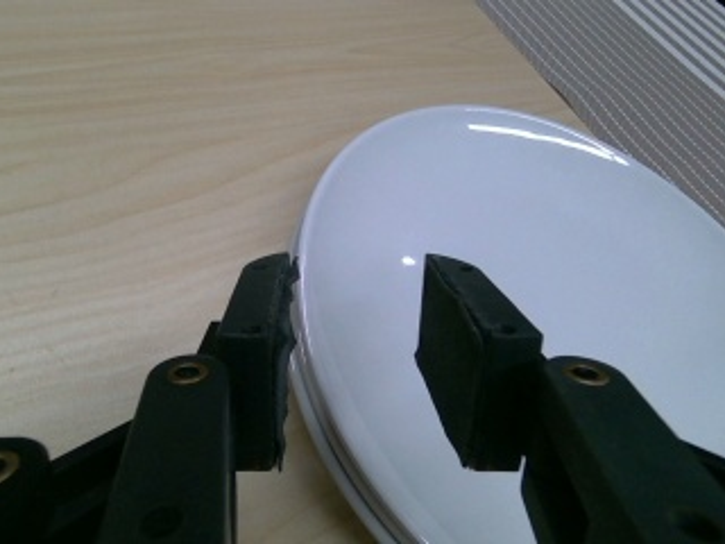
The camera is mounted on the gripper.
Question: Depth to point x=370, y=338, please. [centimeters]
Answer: Point x=370, y=338 appears at a camera distance of 17 centimetres.

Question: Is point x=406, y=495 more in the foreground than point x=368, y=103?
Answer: yes

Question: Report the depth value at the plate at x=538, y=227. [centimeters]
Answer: Seen from the camera, the plate at x=538, y=227 lies at a depth of 23 centimetres.

